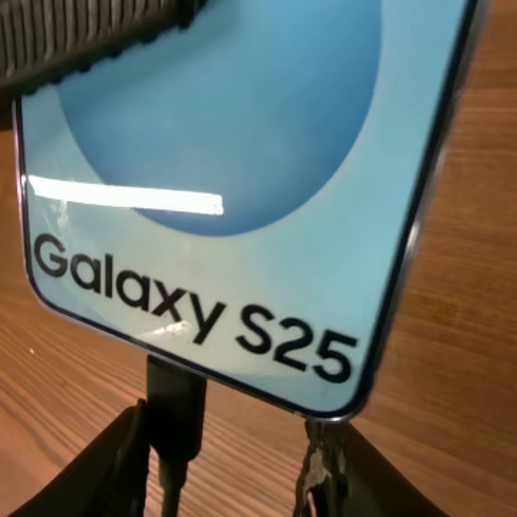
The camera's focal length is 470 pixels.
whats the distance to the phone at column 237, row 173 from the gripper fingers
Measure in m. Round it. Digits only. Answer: 0.05
